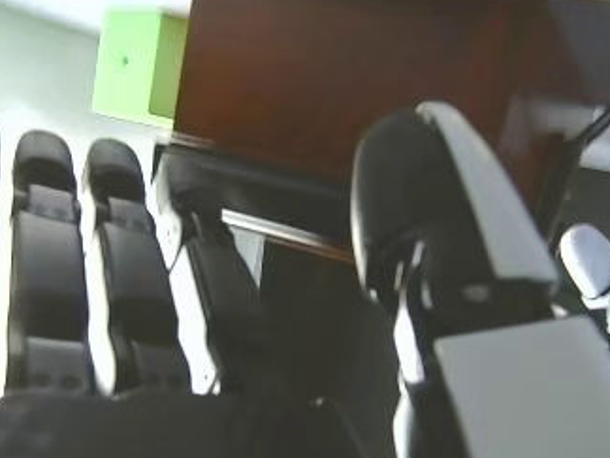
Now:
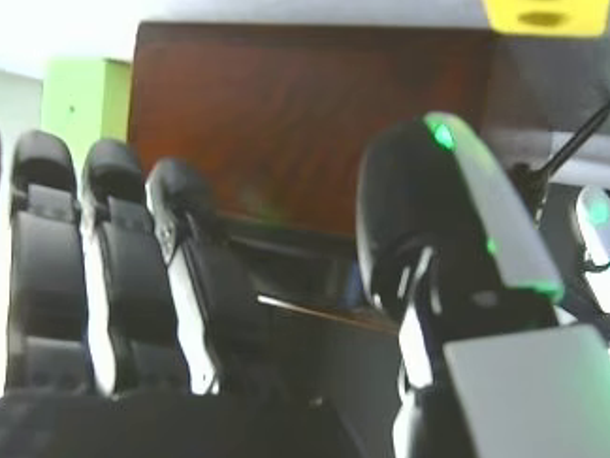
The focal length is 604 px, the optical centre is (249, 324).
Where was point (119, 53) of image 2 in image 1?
[176, 3]
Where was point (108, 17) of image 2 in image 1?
out of view
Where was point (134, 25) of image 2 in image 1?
out of view
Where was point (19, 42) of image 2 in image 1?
out of view
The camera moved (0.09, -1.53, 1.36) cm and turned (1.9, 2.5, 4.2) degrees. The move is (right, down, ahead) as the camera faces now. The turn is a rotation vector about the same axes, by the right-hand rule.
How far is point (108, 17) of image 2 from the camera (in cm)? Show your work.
Match in image 1: out of view, so can't triangulate
Estimated depth ≈ 21.6 cm
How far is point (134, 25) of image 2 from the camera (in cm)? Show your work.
Match in image 1: out of view, so can't triangulate
Estimated depth ≈ 22.0 cm
